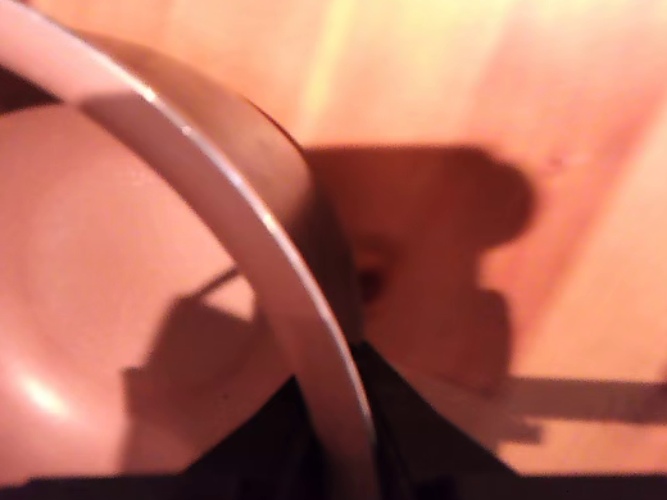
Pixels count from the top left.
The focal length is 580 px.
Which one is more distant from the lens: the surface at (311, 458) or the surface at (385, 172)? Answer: the surface at (385, 172)
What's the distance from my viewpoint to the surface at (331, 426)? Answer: 9.6cm
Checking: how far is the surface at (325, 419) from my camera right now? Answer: 9.6cm
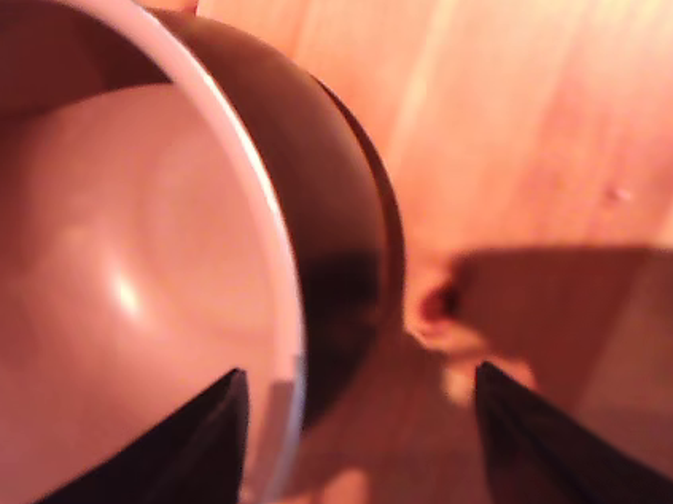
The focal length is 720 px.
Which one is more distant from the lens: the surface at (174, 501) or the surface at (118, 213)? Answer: the surface at (118, 213)
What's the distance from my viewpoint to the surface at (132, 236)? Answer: 30.4cm
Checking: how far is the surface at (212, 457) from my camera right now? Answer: 10.8cm
